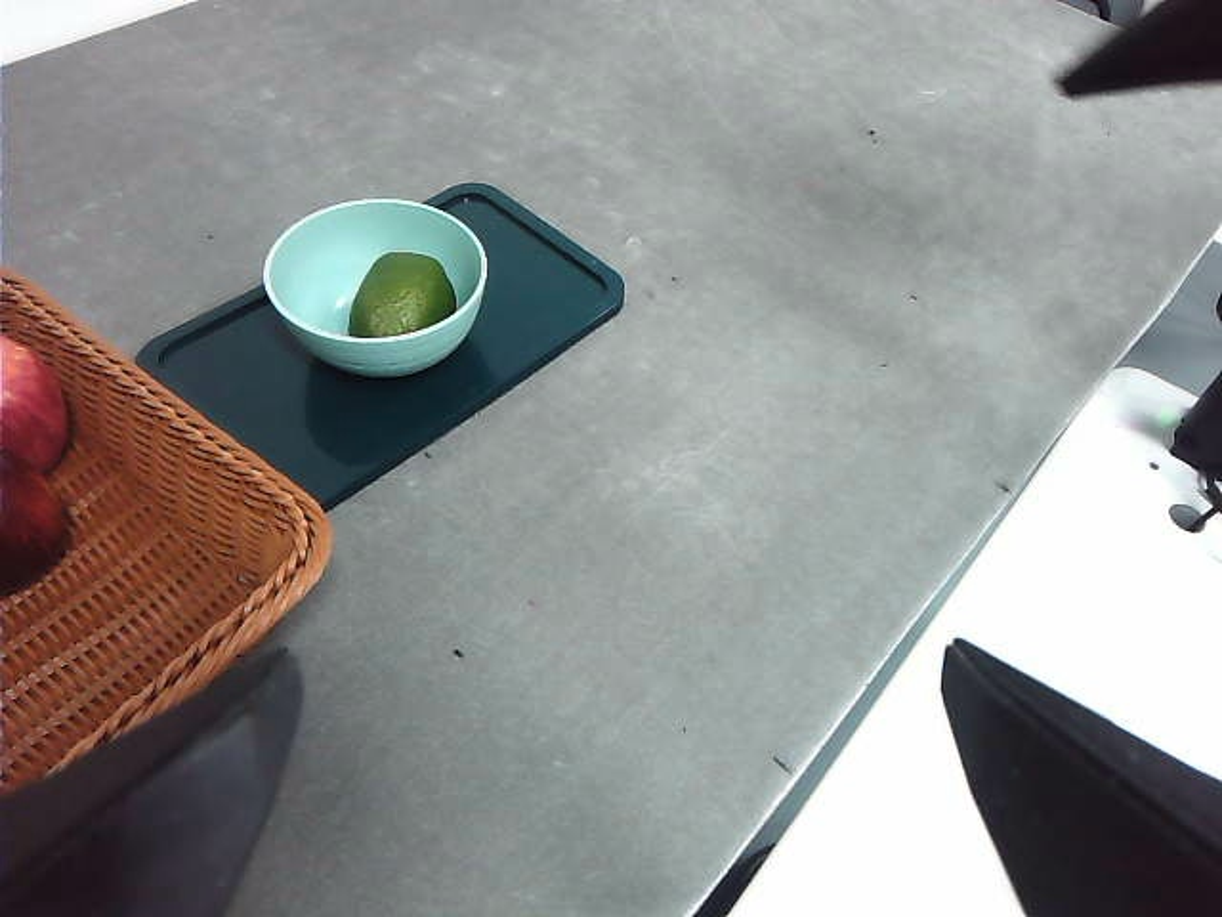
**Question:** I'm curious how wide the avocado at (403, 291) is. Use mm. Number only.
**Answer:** 56

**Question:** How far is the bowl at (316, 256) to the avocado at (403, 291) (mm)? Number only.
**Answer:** 59

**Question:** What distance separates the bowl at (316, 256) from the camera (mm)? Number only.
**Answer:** 517

